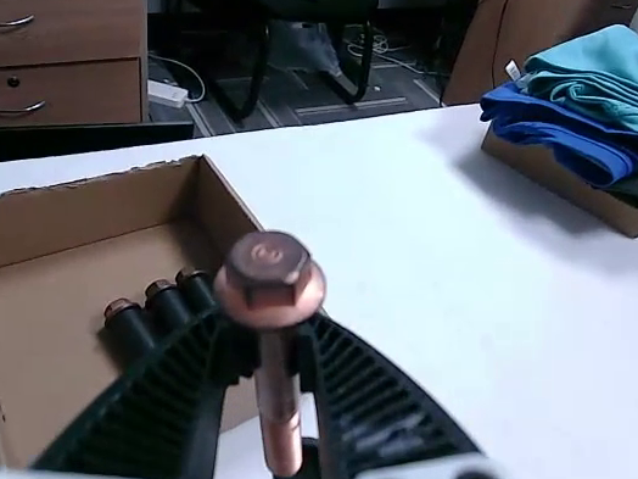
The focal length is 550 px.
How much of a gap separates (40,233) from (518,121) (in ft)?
1.149

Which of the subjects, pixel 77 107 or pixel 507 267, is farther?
pixel 77 107

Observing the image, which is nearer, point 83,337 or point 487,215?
point 83,337

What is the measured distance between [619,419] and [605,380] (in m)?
0.024

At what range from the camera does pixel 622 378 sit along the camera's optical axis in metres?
0.346

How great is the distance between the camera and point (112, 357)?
0.924 ft

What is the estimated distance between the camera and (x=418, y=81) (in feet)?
6.081

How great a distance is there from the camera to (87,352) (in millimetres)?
281

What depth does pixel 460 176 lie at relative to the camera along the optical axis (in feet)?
1.503

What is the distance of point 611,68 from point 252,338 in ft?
1.559

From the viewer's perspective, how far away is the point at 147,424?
90mm

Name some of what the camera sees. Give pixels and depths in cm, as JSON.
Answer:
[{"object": "wooden drawer cabinet", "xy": [24, 40], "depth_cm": 88.2}]

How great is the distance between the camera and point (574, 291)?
389mm

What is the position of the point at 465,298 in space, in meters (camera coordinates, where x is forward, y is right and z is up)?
(0.365, 0.094, -0.038)

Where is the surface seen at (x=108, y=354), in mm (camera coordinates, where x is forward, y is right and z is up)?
(283, -108, -59)

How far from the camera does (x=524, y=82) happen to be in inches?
18.53

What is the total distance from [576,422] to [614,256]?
0.159m

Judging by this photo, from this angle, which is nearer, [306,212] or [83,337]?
[83,337]
